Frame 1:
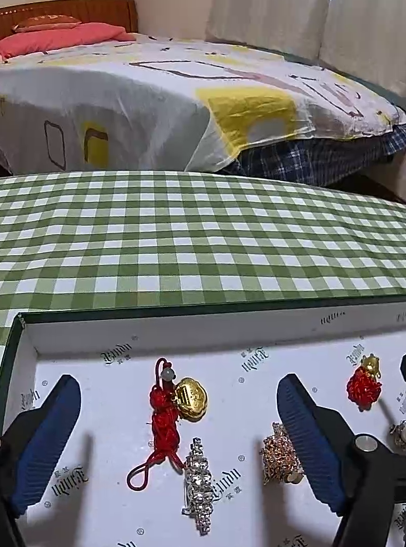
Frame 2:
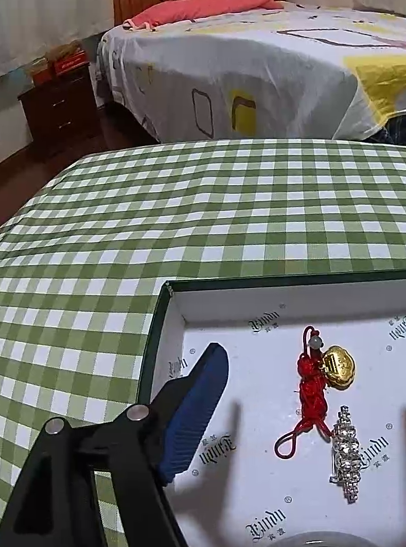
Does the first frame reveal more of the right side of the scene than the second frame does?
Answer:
Yes
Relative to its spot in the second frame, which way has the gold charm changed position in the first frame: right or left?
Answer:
Left
